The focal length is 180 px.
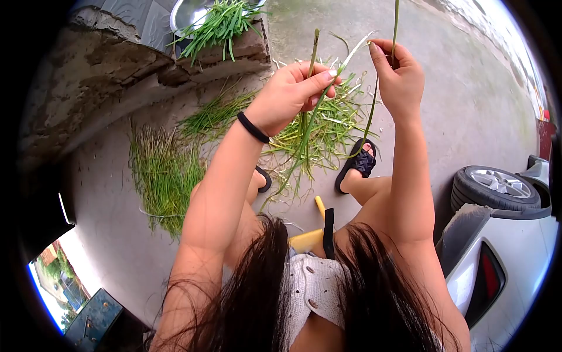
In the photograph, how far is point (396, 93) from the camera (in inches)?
6.76

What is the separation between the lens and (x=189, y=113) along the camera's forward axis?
697 millimetres

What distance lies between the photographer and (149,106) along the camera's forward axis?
2.230 feet

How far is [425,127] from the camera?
676 millimetres

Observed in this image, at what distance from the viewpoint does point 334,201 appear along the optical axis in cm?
78.2

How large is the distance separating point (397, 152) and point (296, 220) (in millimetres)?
641

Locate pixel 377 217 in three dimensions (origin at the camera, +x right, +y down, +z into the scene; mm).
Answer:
(165, 79, 301)

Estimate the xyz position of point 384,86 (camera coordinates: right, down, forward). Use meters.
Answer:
(0.119, -0.111, 0.181)

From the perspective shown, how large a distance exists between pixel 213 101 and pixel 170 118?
0.268 meters

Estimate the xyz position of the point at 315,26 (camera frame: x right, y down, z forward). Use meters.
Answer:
(0.113, -0.648, 0.576)

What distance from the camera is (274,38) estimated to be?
59.8 cm

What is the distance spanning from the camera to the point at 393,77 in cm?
16.7

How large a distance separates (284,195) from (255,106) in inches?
24.29

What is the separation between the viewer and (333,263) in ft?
1.110

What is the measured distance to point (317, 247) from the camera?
0.531 meters
